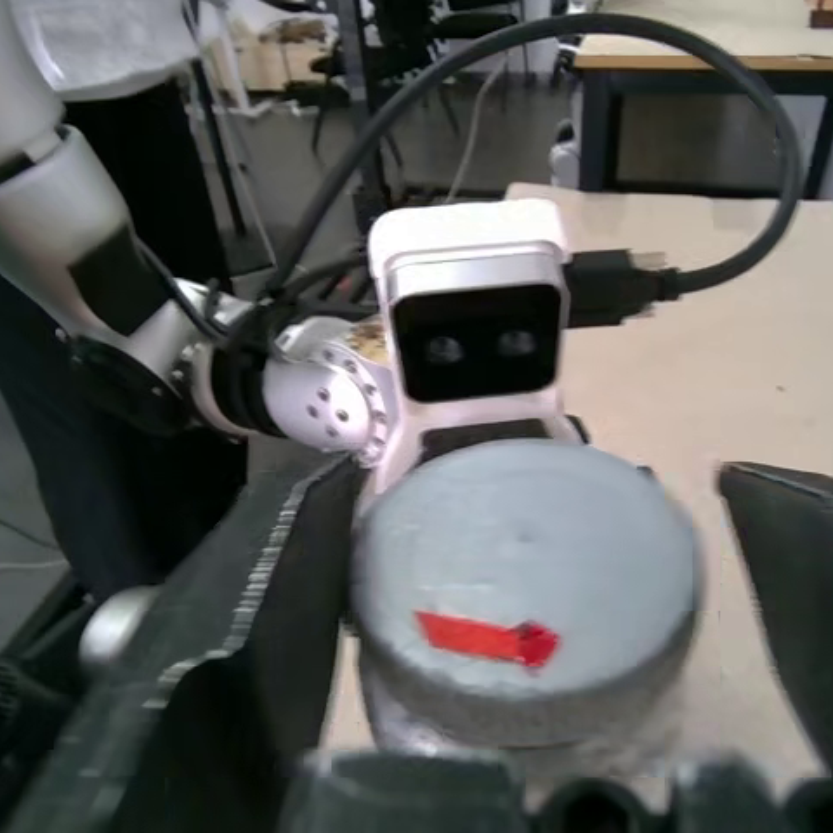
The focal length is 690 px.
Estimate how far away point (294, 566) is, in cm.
7.0
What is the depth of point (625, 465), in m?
0.104
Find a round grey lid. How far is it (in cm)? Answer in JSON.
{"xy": [504, 537], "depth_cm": 9.1}
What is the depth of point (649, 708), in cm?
8.2
